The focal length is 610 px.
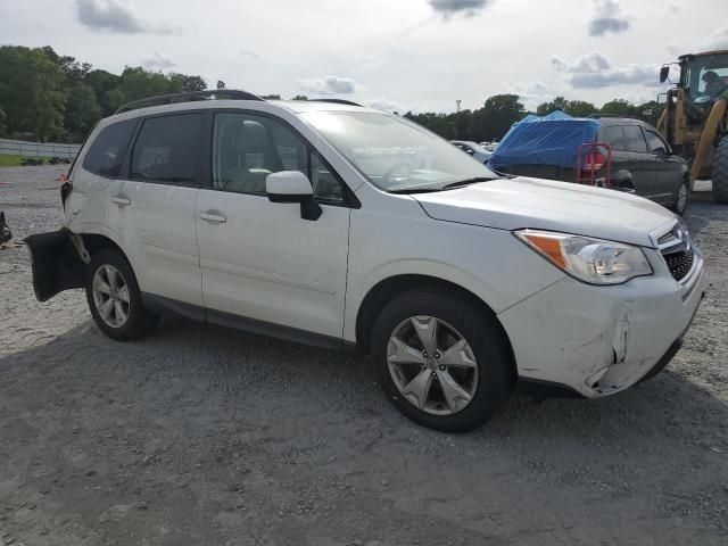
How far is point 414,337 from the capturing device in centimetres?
332

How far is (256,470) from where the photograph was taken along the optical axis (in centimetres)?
301

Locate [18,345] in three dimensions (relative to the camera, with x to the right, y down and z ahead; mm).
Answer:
(-2738, 573, 4875)

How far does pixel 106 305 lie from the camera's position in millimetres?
4883

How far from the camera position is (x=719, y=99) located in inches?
515

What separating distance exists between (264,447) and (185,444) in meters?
0.43

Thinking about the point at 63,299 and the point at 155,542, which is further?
the point at 63,299

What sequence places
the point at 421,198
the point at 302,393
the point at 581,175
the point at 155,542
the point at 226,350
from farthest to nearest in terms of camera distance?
the point at 581,175, the point at 226,350, the point at 302,393, the point at 421,198, the point at 155,542

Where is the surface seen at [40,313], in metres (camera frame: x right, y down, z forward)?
(-2.99, 0.37, 5.67)

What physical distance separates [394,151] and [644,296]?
179 cm

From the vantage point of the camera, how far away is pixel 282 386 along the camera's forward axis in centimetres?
399

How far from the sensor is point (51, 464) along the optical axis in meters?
3.10

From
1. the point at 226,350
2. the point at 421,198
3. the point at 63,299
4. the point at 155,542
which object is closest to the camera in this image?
the point at 155,542

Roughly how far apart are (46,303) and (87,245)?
4.52 ft

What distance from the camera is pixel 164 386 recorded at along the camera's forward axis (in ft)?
13.3

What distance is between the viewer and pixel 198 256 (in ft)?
13.5

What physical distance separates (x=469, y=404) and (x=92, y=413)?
222cm

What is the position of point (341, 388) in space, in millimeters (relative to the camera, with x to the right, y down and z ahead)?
(-142, 738, 3930)

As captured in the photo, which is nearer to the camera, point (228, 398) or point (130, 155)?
point (228, 398)

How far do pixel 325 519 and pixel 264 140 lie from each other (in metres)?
2.33

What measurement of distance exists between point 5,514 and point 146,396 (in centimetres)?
124

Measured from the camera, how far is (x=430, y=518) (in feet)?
8.59

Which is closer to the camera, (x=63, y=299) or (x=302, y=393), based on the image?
(x=302, y=393)
